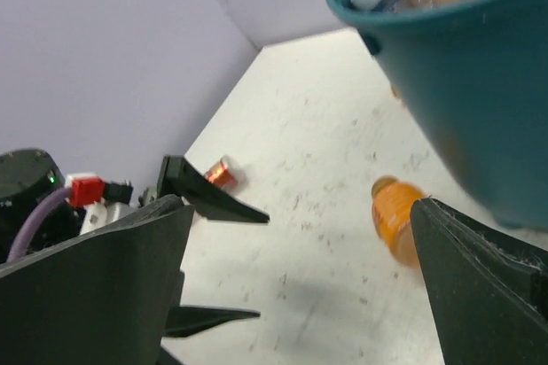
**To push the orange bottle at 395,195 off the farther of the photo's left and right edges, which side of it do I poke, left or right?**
Right

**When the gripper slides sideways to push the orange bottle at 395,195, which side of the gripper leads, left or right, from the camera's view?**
Right

